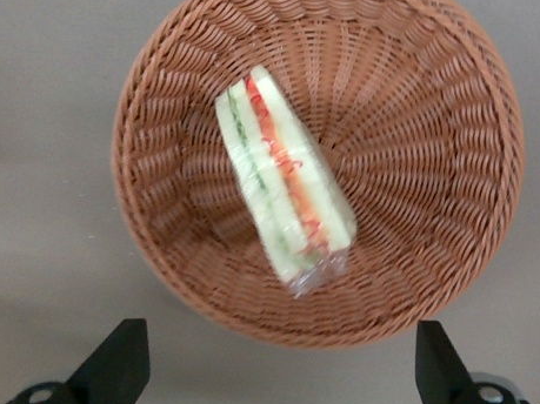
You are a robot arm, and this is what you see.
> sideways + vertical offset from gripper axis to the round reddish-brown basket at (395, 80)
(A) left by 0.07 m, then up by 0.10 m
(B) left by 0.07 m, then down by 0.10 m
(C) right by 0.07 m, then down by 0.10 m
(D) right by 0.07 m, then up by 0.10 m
(D) right by 0.07 m, then up by 0.10 m
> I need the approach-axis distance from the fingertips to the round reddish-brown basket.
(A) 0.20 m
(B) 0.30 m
(A) 0.20 m
